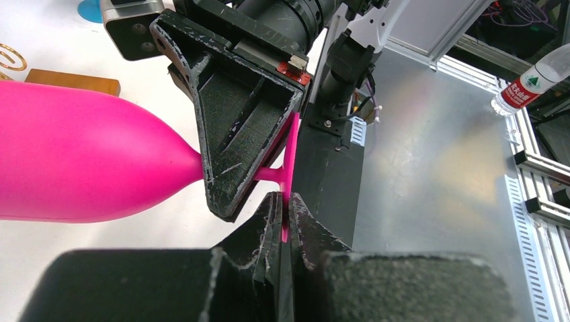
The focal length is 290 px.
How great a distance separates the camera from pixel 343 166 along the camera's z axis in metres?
0.529

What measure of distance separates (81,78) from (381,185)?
531mm

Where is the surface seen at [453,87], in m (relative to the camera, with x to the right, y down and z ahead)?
(0.430, -0.201, 0.758)

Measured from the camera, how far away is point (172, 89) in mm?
512

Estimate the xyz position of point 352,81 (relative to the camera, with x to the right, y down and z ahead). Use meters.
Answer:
(0.115, -0.150, 0.528)

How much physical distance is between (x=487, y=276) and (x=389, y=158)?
0.570 meters

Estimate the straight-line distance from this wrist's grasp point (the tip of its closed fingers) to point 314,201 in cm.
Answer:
33.6

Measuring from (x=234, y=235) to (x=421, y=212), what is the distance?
514 millimetres

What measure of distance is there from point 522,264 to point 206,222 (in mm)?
573

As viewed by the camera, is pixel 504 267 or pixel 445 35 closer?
pixel 504 267

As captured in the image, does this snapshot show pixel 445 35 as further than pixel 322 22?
Yes

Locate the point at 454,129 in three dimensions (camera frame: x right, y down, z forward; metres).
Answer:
(0.383, -0.081, 0.672)

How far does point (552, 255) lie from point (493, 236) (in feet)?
0.441

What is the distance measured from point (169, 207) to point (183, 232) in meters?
0.042

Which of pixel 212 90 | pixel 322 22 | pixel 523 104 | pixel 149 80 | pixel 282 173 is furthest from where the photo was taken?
pixel 523 104

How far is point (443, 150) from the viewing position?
626mm

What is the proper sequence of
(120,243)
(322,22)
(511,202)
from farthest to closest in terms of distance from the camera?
(511,202), (120,243), (322,22)

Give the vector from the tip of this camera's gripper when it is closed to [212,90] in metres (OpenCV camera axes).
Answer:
(-0.045, -0.063, 0.027)

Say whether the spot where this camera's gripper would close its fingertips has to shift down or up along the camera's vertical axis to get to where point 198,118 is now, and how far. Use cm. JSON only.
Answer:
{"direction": "up", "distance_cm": 4.5}

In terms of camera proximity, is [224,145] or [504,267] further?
[504,267]

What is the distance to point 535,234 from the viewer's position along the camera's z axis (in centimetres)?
57.9

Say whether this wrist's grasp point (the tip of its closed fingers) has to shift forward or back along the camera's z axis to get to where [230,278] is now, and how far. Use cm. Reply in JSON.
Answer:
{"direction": "back", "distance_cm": 10.8}

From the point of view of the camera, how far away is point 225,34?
179 millimetres

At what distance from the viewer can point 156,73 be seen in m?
0.521

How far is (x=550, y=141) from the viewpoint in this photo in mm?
2083

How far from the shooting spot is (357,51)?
0.477 meters

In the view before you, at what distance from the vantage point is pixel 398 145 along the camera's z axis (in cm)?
59.6
